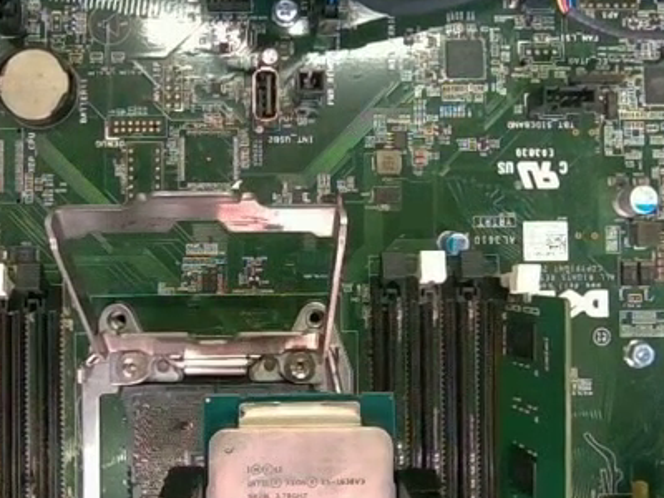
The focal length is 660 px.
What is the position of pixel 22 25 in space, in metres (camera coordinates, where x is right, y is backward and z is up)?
(-0.089, -0.180, 0.064)

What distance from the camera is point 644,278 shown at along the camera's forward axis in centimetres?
19.8

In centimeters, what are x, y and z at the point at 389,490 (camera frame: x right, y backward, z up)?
(1.3, -15.2, -5.5)

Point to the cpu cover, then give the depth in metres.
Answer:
[218,366], 0.179 metres

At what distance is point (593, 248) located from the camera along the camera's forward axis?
0.20 meters

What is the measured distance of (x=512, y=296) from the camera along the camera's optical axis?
0.590 ft

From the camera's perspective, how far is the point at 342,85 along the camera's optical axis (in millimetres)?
190

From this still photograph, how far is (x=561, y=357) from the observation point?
6.37 inches

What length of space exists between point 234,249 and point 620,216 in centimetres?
11.2

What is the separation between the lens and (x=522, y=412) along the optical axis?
0.578 ft

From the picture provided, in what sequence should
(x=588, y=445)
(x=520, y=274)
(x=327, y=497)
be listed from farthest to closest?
(x=588, y=445), (x=520, y=274), (x=327, y=497)

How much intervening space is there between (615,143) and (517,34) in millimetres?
43

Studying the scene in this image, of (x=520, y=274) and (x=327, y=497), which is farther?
(x=520, y=274)

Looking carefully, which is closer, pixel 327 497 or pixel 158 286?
pixel 327 497

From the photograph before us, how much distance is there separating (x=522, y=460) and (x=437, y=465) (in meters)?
0.03

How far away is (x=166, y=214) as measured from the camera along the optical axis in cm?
18.4

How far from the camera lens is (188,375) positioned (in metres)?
0.18

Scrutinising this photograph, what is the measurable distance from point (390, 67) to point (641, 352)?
0.11 metres
